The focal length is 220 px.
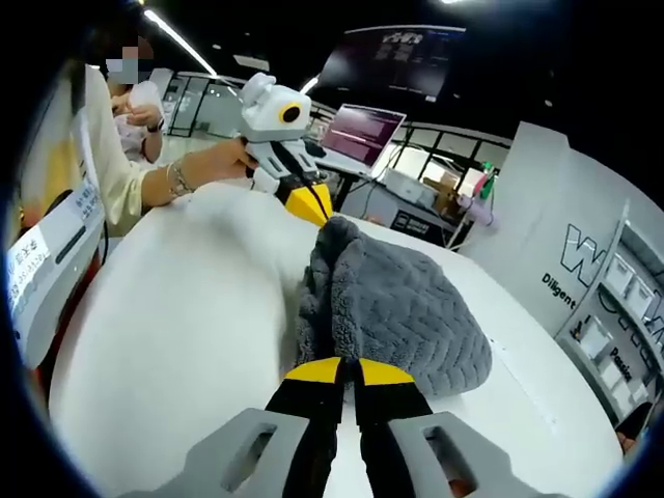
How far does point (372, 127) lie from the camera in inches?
26.51

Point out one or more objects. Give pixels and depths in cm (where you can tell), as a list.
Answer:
- towel [410, 311]
- laptop [358, 140]: 70.8 cm

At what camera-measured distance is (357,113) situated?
0.724 metres

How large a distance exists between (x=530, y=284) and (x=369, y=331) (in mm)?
2685

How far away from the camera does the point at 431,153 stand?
4.056 metres

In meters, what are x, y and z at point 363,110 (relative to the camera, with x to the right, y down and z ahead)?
(0.073, -0.574, 0.706)

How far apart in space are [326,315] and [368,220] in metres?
2.322

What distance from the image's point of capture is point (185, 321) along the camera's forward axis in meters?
0.148

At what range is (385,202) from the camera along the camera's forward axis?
2.292 metres

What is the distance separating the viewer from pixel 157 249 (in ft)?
0.632

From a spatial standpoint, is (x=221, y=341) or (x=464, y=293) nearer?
(x=221, y=341)

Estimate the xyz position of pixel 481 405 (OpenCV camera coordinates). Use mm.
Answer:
(170, 182, 187)

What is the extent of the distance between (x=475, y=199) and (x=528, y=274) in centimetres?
107.5

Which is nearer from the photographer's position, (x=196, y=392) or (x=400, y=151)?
(x=196, y=392)

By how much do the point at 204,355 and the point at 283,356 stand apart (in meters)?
0.068

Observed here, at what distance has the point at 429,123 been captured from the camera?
4.025 meters

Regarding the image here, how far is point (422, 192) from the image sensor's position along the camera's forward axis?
2.413 metres

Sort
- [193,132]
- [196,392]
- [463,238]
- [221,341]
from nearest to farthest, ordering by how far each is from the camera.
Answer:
1. [196,392]
2. [221,341]
3. [463,238]
4. [193,132]
